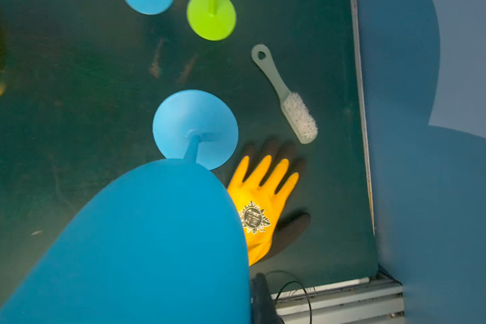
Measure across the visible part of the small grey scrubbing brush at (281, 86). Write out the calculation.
Real size ≈ 16.9 cm
Opposite edges: (257, 44), (312, 140)
Size in pixels = √((312 − 257)² + (140 − 44)²) = 111 px
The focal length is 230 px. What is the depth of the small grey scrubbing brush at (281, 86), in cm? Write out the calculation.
Distance = focal length × real size ÷ size in pixels = 230 × 16.9 ÷ 111 = 35.0 cm
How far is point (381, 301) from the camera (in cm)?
38.5
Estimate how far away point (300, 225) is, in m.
0.345
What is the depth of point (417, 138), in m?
0.350
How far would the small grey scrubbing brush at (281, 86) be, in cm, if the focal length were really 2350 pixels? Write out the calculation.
Distance = focal length × real size ÷ size in pixels = 2350 × 16.9 ÷ 111 = 357.8 cm
